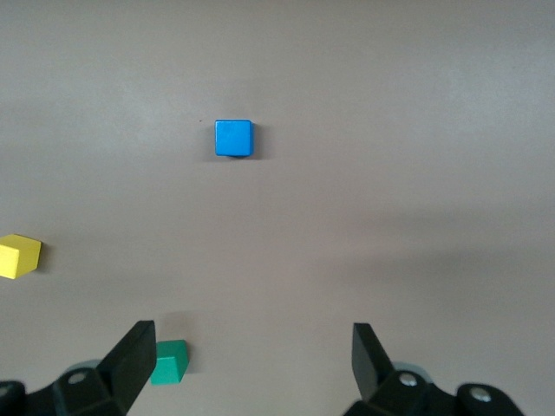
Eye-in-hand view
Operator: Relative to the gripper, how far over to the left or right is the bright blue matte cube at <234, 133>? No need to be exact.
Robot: The side offset from the fingertips to the bright blue matte cube at <234, 133> works out to 5 cm to the left.
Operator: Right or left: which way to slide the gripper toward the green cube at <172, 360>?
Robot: To reach the green cube at <172, 360>, the hand has to go left.
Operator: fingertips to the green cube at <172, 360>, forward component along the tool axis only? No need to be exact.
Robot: For the fingertips to be even with the green cube at <172, 360>, the arm must advance 35 cm.
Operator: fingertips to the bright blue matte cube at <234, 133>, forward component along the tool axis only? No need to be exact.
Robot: The approach depth from the fingertips to the bright blue matte cube at <234, 133> is about 32 cm.
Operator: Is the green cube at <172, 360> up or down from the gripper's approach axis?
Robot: For pointing at the green cube at <172, 360>, the required vertical shift in the gripper's frame is down.
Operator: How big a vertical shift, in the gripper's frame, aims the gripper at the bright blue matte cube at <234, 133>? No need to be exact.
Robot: Seen from the wrist camera, the bright blue matte cube at <234, 133> sits off the gripper axis vertically, at 13 cm up.
